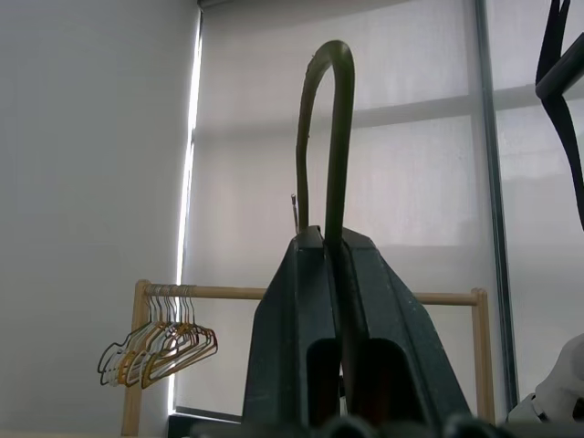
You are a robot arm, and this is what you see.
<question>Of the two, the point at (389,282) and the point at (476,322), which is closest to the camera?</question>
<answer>The point at (389,282).</answer>
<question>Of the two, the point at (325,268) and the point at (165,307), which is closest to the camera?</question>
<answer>The point at (325,268).</answer>
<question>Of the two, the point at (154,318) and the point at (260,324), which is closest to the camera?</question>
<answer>The point at (260,324).</answer>
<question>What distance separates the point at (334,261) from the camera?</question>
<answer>80 mm.</answer>
